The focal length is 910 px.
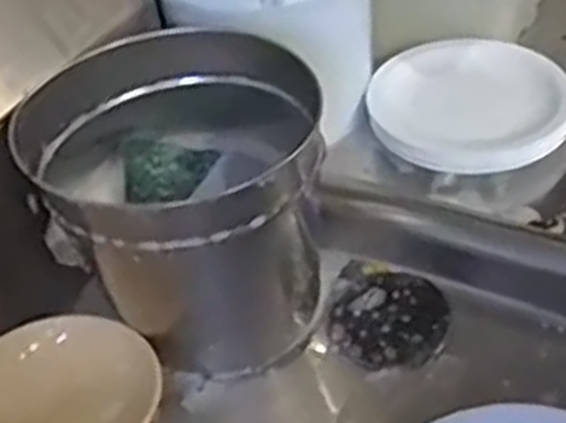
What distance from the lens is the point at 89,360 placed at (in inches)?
26.69

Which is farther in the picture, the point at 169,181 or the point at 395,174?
the point at 395,174

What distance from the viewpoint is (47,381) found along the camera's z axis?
66.9 centimetres

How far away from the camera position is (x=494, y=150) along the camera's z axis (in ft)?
2.585

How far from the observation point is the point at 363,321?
2.397ft

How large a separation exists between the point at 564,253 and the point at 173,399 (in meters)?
0.320

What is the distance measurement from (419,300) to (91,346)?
0.843 ft

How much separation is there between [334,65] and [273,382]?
27.9cm

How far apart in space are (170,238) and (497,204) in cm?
30.2

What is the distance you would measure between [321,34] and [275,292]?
225 millimetres

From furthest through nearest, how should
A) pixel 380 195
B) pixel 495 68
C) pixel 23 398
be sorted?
pixel 495 68 → pixel 380 195 → pixel 23 398

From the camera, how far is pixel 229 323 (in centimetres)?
69.5

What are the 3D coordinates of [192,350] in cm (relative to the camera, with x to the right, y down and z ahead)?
(-6.7, 10.5, 69.9)

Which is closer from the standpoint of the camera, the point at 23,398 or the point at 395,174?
the point at 23,398

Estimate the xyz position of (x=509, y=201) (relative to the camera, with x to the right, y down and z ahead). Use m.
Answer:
(0.194, -0.009, 0.761)

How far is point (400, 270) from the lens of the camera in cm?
75.9

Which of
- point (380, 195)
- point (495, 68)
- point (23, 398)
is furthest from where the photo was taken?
point (495, 68)

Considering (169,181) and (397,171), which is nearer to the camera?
(169,181)

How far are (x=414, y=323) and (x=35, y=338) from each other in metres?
0.285

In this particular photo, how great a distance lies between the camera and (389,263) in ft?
2.499

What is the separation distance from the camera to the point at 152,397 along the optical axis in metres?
0.663

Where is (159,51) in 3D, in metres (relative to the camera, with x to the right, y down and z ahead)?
(-0.094, -0.125, 0.736)

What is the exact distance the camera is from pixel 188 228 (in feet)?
1.962
